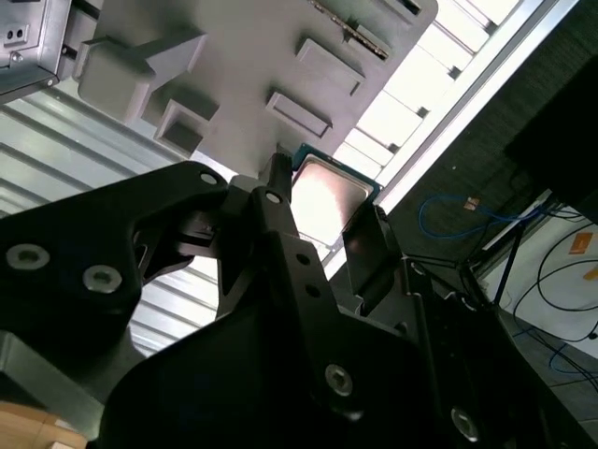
<question>If you measured from the camera, would pixel 352,50 or pixel 540,116 be closer?</question>
<answer>pixel 352,50</answer>
<question>Please tell me the depth of pixel 464,23 as seen from the camera. (Unit: inches)</question>
<answer>About 11.3 in.</answer>
<question>How much distance separates the camera from pixel 551,76? (Unit: inches)</question>
<answer>Close to 43.4 in.</answer>
<question>From the camera's point of view, how much farther is pixel 508,309 than pixel 222,66? (Unit: inches)</question>
<answer>Depth difference is 44.2 in.</answer>
<question>Distance of pixel 72,27 from the lens? (Unit: inches)</question>
<answer>11.6 in.</answer>
